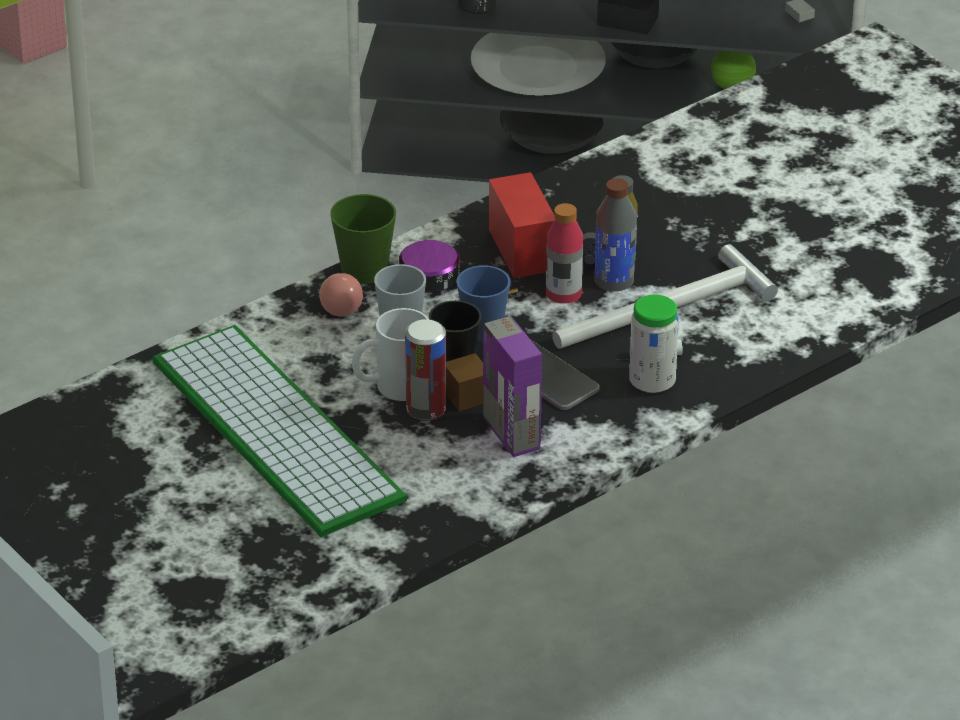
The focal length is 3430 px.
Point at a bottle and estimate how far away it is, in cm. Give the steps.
Position in the image: (615, 238)
Endpoints: (596, 233), (635, 235)
Apparent span = sqrt((635 - 596)^2 + (235 - 233)^2) = 39 px
Actual span ≈ 5.4 cm
Distance = focal length * actual span / apparent span = 3430 * 5.4 / 39 = 474.9 cm
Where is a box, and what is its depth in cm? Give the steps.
Position in the image: (512, 386)
Endpoints: (512, 317), (512, 455)
Apparent span = 455 - 317 = 138 px
Actual span ≈ 18.2 cm
Distance = focal length * actual span / apparent span = 3430 * 18.2 / 138 = 452.4 cm
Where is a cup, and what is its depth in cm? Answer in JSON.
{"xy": [458, 327], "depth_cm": 463.0}
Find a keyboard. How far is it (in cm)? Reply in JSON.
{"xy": [279, 430], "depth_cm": 450.1}
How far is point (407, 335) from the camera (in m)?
4.47
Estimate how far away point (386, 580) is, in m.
4.29
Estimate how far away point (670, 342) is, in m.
4.54
